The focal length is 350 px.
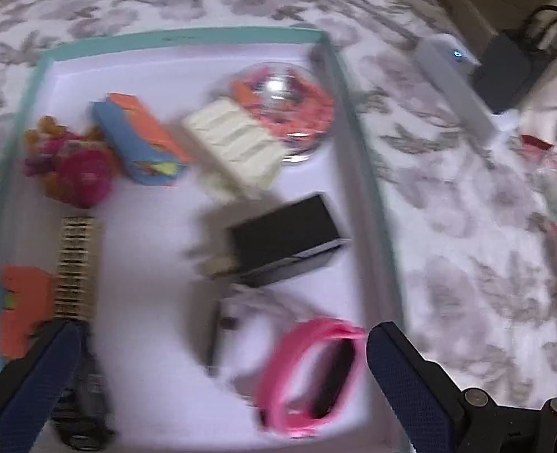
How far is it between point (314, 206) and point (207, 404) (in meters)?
0.114

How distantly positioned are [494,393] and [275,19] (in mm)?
359

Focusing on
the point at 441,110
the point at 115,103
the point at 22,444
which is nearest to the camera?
the point at 22,444

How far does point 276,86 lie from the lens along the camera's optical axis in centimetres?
21.6

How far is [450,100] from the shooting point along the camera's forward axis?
0.904 ft

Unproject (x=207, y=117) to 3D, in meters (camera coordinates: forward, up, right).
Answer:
(0.173, 0.057, -0.036)

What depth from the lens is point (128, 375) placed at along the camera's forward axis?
160 millimetres

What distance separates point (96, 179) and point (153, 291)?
0.070 meters

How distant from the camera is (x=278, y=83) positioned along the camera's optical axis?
0.712ft

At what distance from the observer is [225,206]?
20.5 centimetres

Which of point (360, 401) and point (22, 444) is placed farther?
point (360, 401)

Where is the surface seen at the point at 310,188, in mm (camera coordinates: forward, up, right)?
(219, 24, 21)

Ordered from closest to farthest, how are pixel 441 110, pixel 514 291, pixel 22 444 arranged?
1. pixel 22 444
2. pixel 514 291
3. pixel 441 110

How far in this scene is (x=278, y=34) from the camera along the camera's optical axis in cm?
24.6

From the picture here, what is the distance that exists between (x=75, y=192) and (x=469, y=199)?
26.9cm

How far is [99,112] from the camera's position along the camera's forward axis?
7.16 inches

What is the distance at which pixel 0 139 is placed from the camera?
20.6 centimetres

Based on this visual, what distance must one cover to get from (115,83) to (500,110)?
0.315 meters

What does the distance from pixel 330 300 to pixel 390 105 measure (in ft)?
0.554

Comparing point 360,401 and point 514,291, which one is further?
point 514,291

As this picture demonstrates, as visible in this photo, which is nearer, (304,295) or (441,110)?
(304,295)

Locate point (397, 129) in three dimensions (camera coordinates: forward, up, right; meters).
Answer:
(0.255, 0.074, 0.095)

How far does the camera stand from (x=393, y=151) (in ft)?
0.803
